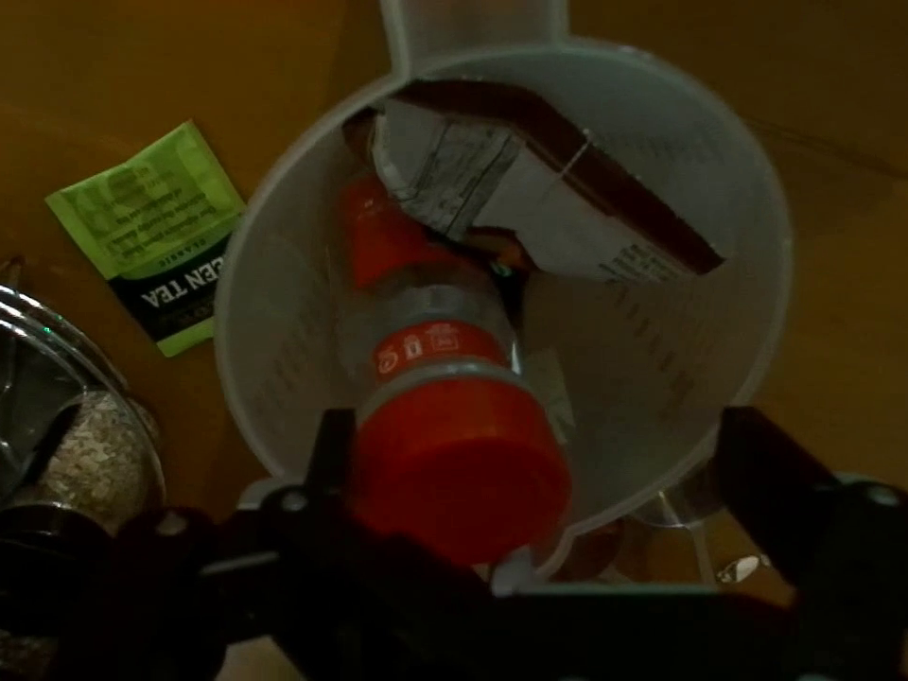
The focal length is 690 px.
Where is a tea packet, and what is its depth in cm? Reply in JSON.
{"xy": [155, 232], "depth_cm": 27.2}
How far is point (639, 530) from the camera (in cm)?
33.3
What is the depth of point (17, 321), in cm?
27.4
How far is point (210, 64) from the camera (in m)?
0.248
